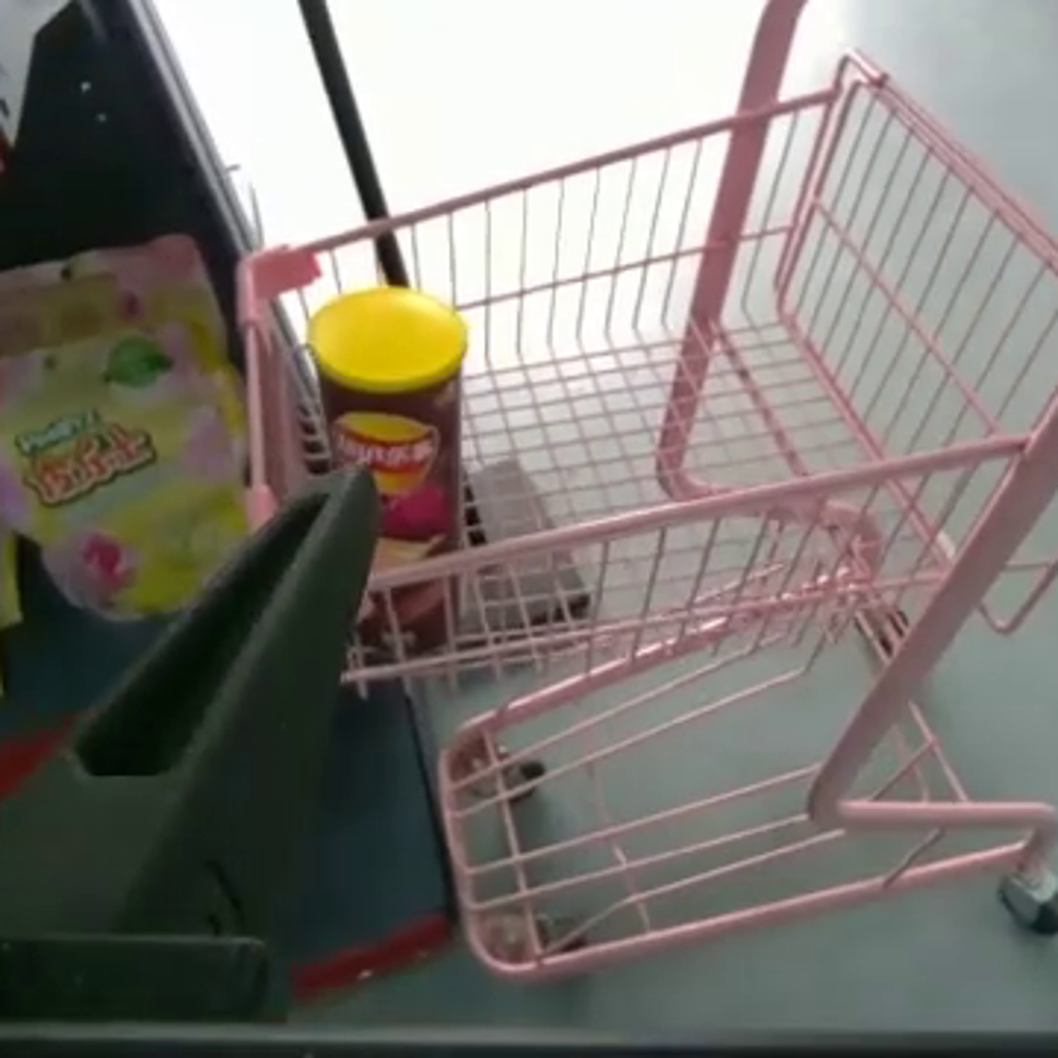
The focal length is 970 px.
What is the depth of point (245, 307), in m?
0.585
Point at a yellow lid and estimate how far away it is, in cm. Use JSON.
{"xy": [383, 333], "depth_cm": 41.8}
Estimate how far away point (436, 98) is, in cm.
203.6
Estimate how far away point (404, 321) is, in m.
0.423
